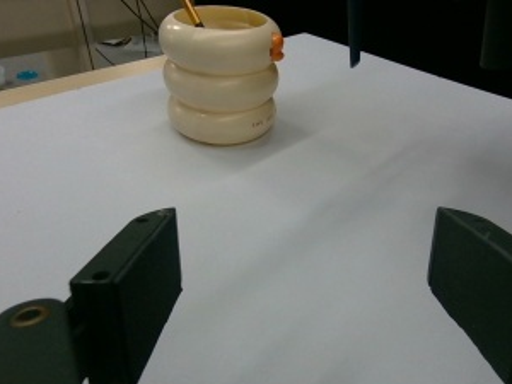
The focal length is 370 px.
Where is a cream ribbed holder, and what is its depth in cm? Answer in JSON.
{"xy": [222, 55], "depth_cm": 28.0}
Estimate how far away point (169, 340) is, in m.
0.190
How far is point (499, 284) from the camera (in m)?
0.075
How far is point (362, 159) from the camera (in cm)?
34.2
